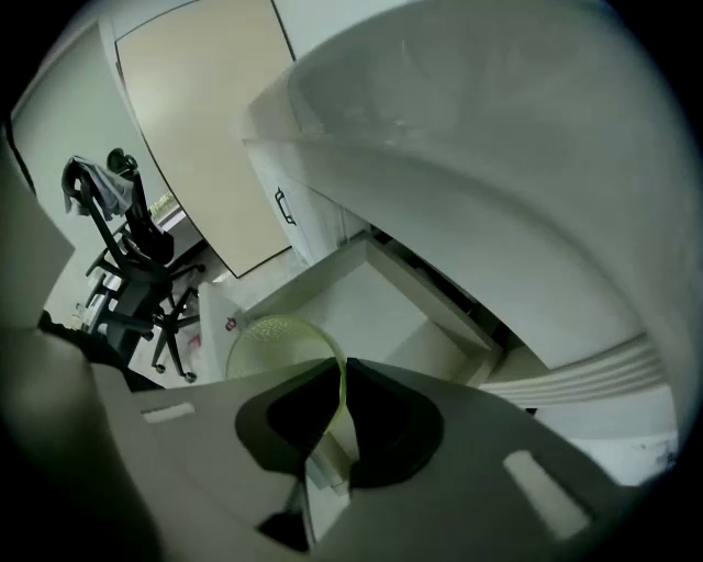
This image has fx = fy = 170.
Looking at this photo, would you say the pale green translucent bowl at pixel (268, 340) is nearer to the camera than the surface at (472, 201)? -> no
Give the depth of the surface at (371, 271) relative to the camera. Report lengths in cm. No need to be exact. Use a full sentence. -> The surface at (371, 271) is at a depth of 29 centimetres.
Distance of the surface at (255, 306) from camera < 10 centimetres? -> no
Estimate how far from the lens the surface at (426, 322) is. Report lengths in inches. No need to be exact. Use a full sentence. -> The distance from the camera to the surface at (426, 322) is 9 inches.
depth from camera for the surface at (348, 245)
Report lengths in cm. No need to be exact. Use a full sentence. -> Looking through the camera, the surface at (348, 245) is about 27 centimetres away.
